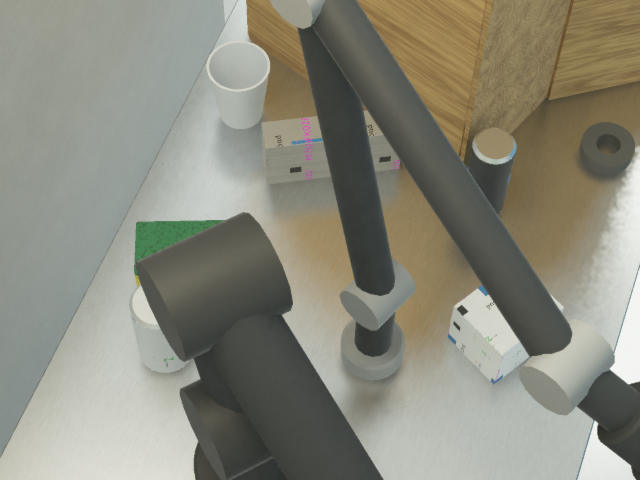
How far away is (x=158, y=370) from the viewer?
5.530 ft

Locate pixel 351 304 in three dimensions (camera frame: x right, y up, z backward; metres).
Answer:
(0.035, -0.071, -1.571)

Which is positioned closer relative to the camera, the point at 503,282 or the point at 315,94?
the point at 503,282

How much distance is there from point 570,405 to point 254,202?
694mm

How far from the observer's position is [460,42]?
1.608 m

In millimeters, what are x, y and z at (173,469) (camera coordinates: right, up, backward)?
(-168, -264, -1632)

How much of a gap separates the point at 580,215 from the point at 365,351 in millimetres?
357

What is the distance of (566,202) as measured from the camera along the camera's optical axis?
5.984 feet

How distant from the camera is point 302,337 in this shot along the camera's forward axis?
1720 millimetres

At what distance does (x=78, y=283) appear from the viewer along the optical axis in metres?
2.049

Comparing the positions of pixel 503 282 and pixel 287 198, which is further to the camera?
pixel 287 198

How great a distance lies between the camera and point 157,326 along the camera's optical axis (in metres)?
1.591

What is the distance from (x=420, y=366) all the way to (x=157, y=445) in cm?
32.6

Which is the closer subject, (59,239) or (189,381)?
(189,381)

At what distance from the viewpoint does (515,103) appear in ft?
5.949

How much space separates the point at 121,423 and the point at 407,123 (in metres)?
0.623

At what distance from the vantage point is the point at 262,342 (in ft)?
4.434
